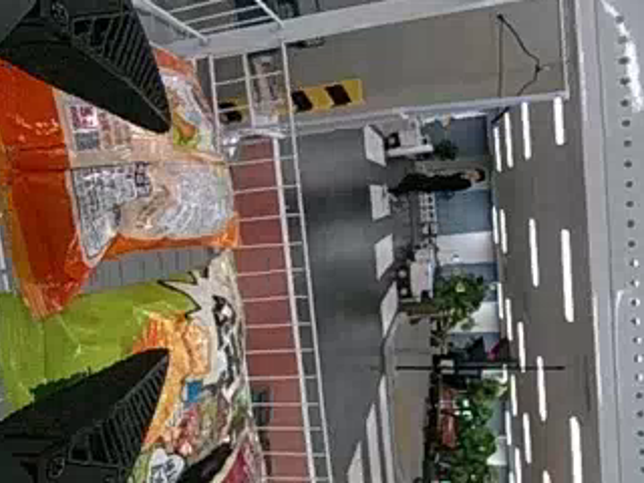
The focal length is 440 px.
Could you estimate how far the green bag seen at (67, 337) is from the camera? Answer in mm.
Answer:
roughly 216mm
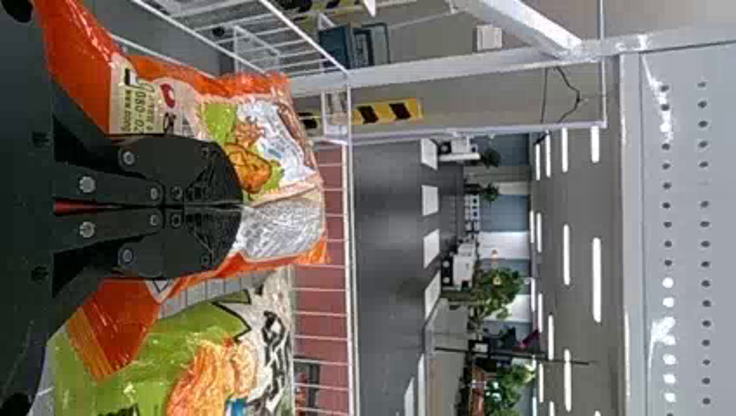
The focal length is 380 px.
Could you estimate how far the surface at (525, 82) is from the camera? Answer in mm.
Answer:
roughly 1819mm
